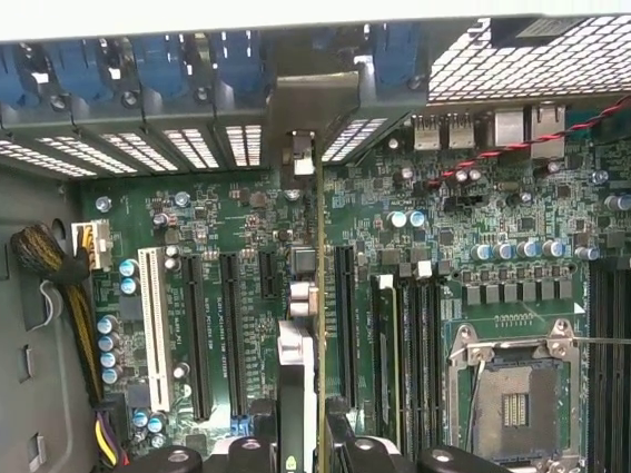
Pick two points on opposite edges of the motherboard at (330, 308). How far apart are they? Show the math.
True size ≈ 27.8 cm
Edge pixels: (96, 308), (600, 308)
Size in pixels = 600 − 96 = 504 px
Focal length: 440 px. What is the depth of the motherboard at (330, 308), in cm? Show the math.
Distance from the camera = focal length × true size ÷ size in pixels = 440 × 27.8 ÷ 504 = 24.3 cm
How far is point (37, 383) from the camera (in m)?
0.188
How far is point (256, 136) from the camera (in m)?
0.157
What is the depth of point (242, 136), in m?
0.156
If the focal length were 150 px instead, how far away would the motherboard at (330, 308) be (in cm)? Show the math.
Distance from the camera = focal length × true size ÷ size in pixels = 150 × 27.8 ÷ 504 = 8.3 cm
